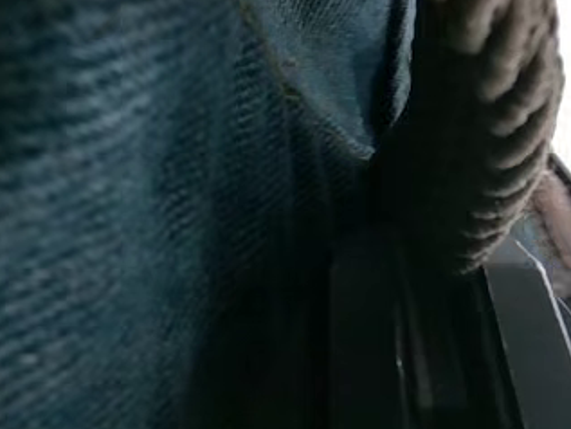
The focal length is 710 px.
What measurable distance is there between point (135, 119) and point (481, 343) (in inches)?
1.39

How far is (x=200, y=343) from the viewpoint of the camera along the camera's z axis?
7.4cm

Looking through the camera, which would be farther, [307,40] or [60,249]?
[307,40]

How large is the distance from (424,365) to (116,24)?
0.127 feet

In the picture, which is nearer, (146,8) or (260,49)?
(146,8)

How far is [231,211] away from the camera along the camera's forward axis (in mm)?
73

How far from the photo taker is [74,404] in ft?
0.21

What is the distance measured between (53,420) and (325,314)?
2.6 centimetres

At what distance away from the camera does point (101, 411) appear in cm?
6.6

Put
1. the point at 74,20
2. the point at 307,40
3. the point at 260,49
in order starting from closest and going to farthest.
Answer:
the point at 74,20, the point at 260,49, the point at 307,40

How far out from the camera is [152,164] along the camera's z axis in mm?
61

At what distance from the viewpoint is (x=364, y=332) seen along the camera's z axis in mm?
65

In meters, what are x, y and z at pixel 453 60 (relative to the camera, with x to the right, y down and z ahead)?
(0.014, -0.013, 0.060)

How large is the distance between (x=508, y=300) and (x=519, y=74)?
0.02 metres

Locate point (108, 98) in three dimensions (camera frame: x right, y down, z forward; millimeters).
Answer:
(-14, -9, 56)

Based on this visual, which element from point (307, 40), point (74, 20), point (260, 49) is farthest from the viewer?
point (307, 40)

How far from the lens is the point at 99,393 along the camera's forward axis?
0.07 m

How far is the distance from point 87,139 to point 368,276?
0.098 ft

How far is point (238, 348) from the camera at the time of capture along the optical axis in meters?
0.08

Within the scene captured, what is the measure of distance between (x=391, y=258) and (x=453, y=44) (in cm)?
2.5

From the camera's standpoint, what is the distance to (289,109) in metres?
0.08

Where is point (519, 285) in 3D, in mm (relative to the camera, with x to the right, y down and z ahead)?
(22, 7, 67)
